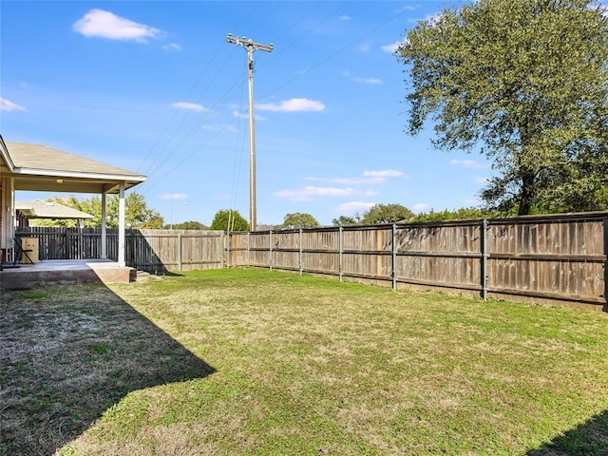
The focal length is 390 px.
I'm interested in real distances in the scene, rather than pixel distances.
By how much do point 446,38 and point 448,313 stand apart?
819 centimetres

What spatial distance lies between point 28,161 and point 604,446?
39.5 ft

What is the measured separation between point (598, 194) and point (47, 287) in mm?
15333

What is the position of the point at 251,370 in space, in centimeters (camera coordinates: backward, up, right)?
(-370, -136, -50)

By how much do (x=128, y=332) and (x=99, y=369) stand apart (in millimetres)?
1400

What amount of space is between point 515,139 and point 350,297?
6.23m

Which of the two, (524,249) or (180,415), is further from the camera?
(524,249)

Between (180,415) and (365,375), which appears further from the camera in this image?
(365,375)

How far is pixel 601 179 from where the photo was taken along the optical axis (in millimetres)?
9453

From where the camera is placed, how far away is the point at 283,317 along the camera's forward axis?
619 cm

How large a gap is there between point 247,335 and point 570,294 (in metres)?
5.71

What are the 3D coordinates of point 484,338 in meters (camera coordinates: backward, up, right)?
(-5.00, -1.42, 2.32)

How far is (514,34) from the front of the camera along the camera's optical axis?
364 inches

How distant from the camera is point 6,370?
11.7ft

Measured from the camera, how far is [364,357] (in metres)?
4.18

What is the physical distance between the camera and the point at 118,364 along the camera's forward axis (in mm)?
3826

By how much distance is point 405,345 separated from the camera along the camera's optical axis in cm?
466

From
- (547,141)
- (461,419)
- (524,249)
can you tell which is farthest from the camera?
(547,141)

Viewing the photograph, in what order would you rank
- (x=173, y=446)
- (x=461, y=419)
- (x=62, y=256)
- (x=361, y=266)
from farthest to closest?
(x=62, y=256) → (x=361, y=266) → (x=461, y=419) → (x=173, y=446)

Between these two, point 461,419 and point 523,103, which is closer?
point 461,419

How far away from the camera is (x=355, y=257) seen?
37.0 ft

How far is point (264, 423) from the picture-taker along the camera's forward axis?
8.80 ft

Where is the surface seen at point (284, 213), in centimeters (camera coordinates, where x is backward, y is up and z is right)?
(-4306, 162, -215)
